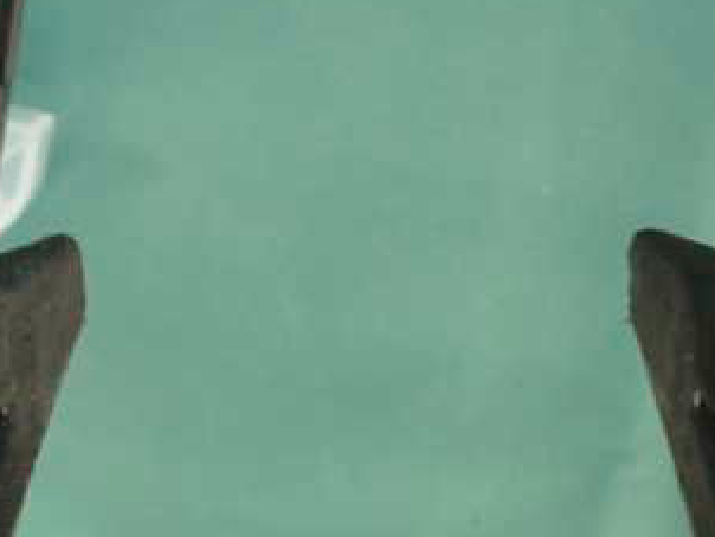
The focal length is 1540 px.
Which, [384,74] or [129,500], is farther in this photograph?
[129,500]

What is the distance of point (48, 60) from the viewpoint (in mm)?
375

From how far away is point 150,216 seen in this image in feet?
1.268

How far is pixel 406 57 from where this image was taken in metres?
0.368

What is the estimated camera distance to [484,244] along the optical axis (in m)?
0.383

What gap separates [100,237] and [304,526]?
95mm

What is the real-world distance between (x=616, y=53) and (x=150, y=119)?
0.114 m

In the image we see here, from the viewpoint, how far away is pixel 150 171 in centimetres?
38.3

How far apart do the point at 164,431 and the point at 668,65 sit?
160mm

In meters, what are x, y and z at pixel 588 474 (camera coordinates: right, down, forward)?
(0.060, 0.053, 0.401)

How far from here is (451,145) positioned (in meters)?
0.375

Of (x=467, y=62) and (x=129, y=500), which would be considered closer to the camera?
(x=467, y=62)

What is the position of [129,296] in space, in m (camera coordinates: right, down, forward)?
(-0.058, 0.007, 0.394)

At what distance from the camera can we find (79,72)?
0.375 metres

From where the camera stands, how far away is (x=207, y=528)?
41.5 centimetres

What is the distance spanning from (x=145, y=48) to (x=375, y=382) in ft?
0.338

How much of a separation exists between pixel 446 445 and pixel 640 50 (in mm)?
114

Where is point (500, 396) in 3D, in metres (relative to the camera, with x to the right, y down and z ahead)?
(0.037, 0.033, 0.396)

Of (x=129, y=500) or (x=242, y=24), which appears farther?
(x=129, y=500)

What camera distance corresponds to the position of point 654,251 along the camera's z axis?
148 millimetres

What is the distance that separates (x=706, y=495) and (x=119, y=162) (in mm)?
267
